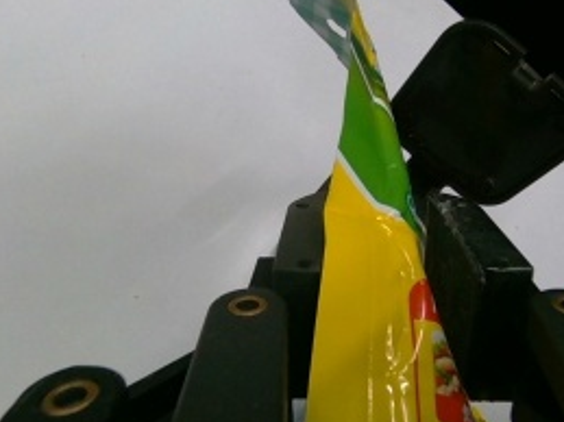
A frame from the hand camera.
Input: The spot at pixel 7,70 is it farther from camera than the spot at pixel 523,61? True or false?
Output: true
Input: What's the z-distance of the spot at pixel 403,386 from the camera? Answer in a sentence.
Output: The spot at pixel 403,386 sits about 0.073 m away.
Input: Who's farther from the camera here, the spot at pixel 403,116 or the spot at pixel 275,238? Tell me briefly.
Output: Probably the spot at pixel 275,238.
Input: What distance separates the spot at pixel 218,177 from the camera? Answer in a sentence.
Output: The camera is 0.302 m from the spot at pixel 218,177.
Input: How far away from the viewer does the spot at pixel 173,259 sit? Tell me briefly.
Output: Roughly 0.274 m.
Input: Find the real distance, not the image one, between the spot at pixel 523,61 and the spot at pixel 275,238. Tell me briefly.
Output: About 0.170 m apart.
